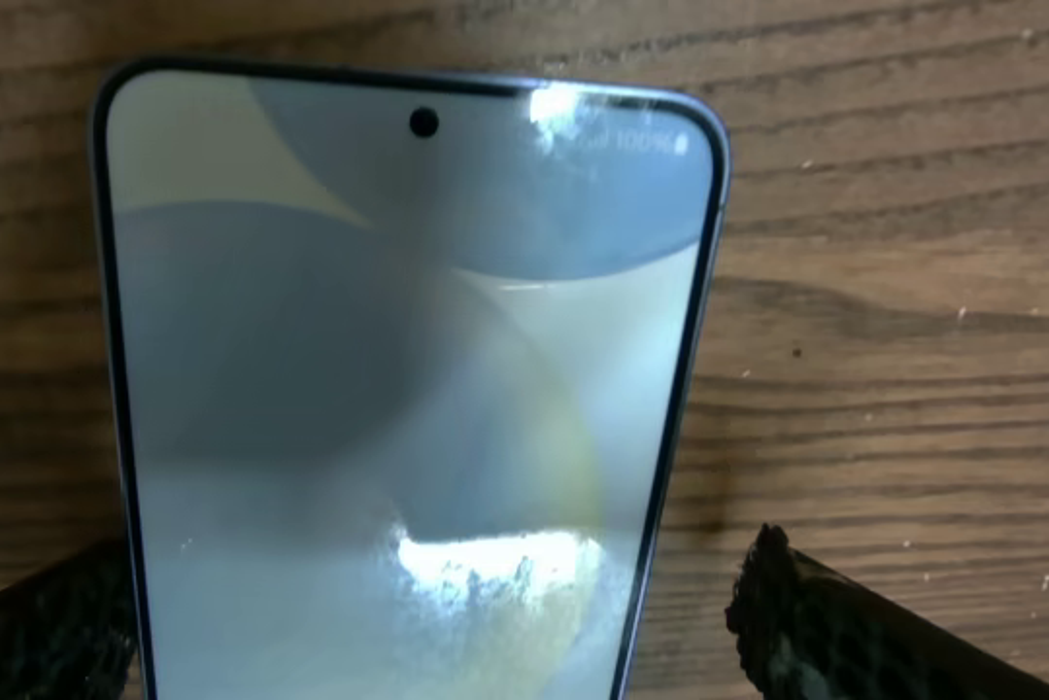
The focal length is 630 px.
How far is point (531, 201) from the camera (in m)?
0.079
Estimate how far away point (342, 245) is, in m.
0.078
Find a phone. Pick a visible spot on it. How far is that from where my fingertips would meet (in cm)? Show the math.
Where the fingertips would meet: pixel (445, 575), depth ≈ 9.5 cm
Phone: pixel (408, 245), depth ≈ 7.9 cm
Ahead = object depth − fingertip depth = 7.9 − 9.5 = -1.6 cm
Right of the fingertips ≈ -0.4 cm
Down from the fingertips ≈ -4.7 cm
Straight-line distance = √(ahead² + right² + down²) = √((-1.6)² + (-0.4)² + (-4.7)²) = 5.0 cm
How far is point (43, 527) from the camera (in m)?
0.093
